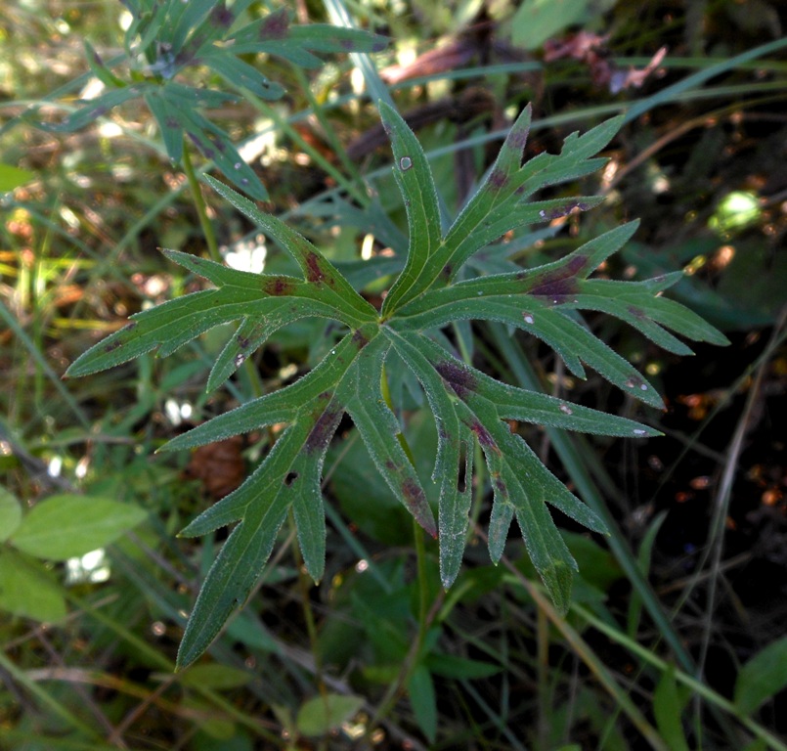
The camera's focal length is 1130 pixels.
Prompt: How far is the green stem located at (308,608) from me, looking through this camera in cm? A rough figure will do.
Response: Estimated at 21 centimeters.

